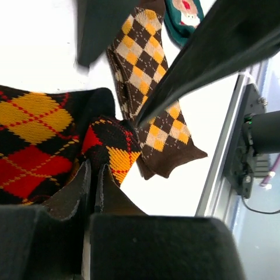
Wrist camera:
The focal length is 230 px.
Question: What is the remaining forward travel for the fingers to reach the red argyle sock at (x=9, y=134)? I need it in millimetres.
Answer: 9 mm.

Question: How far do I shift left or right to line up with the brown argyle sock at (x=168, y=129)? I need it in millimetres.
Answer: Right: 68 mm.

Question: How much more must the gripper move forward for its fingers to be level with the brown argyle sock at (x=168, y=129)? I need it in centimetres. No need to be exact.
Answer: 8 cm.

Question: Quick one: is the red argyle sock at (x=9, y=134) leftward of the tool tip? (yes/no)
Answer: Yes.

